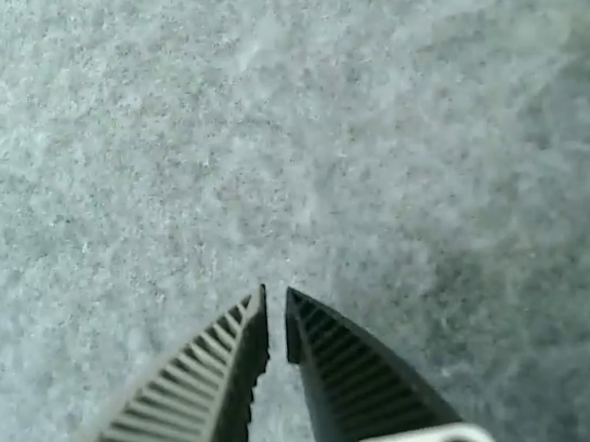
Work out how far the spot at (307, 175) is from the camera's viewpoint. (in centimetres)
16.4 cm

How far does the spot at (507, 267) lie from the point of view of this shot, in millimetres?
137 mm

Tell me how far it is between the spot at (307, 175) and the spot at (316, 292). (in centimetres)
3.9 cm

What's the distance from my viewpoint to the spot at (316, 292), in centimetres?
15.4 cm

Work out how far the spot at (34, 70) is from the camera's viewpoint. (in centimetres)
21.7 cm

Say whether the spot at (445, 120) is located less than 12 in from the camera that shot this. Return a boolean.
True

